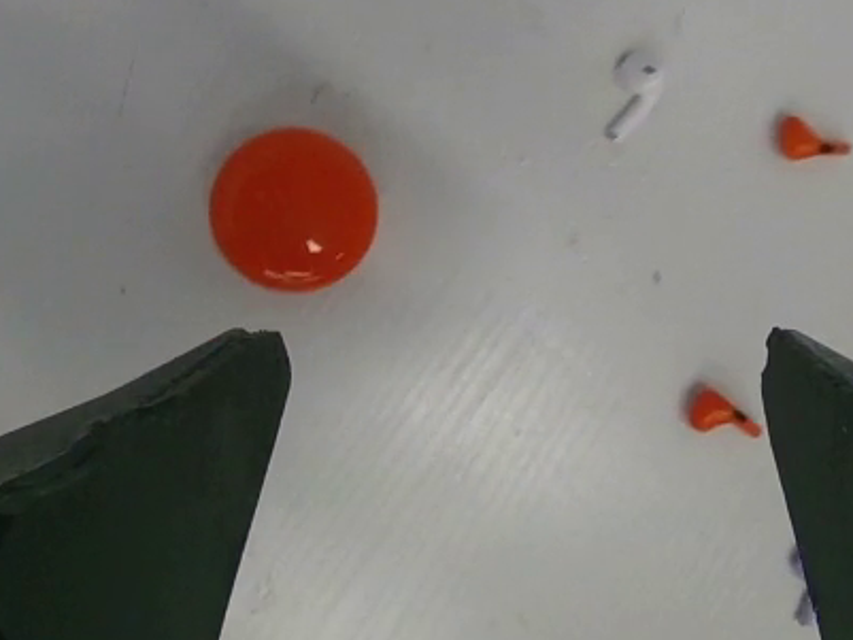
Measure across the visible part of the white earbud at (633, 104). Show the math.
True size ≈ 2.8 cm
Edge pixels: (630, 133), (641, 52)
Apparent size = √((641 − 630)² + (133 − 52)²) = 82 px
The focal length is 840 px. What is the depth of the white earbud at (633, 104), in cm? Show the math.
Distance from the camera = focal length × true size ÷ apparent size = 840 × 2.8 ÷ 82 = 28.7 cm
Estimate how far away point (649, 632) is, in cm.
30.8
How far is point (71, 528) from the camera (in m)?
0.083
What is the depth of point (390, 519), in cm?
27.6
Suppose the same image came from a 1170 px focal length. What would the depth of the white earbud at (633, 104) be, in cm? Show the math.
Distance from the camera = focal length × true size ÷ apparent size = 1170 × 2.8 ÷ 82 = 40.0 cm
